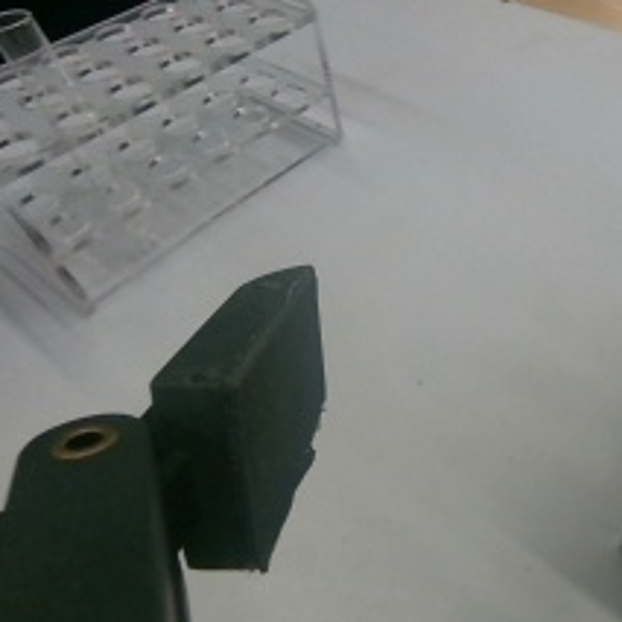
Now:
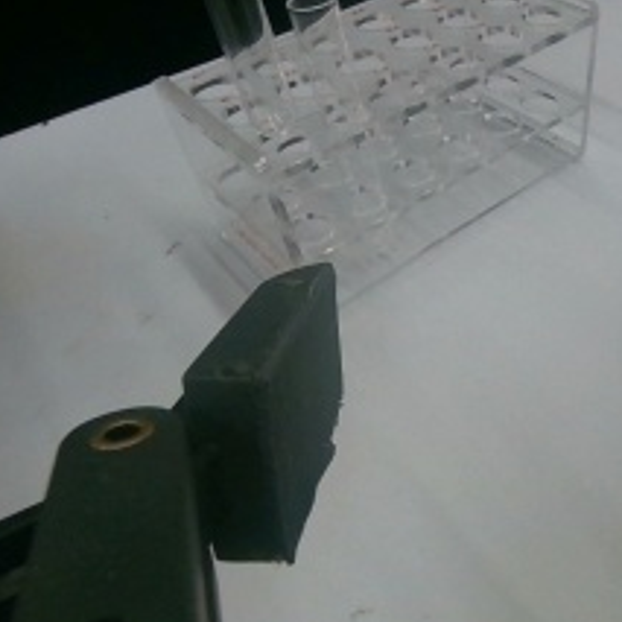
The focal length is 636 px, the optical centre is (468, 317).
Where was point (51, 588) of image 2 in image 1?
on the gripper
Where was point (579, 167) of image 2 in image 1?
[341, 148]
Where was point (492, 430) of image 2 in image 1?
hidden
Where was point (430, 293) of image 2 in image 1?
[196, 271]
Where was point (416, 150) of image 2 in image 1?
[171, 146]
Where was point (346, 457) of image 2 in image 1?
hidden
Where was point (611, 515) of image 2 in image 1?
[335, 427]
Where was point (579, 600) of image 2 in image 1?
[302, 495]
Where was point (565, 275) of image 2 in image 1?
[316, 242]
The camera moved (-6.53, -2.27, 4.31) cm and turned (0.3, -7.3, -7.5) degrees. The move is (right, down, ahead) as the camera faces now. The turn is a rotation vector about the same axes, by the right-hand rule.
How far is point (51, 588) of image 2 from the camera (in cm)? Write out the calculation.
In image 1: it moves with the camera, so can't triangulate
Estimated depth ~ 5.2 cm
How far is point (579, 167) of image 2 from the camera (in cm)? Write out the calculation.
In image 1: (341, 148)
Lens distortion: small
Corrected for the turn = (341, 148) rotated by (-0.3, 7.3, 7.5) degrees = (446, 144)
Shift in x = 446 - 579 = -133 px
Pixels from centre = 446 - 468 = -22 px
Depth = (focal length * move right - pixels from centre * move ahead) / shift = (636 * (-6.53) - (-22) * 4.31) / (-133) = (-4153.08 - (-94.82)) / (-133) = -4058.26 / (-133) = 30.5 cm
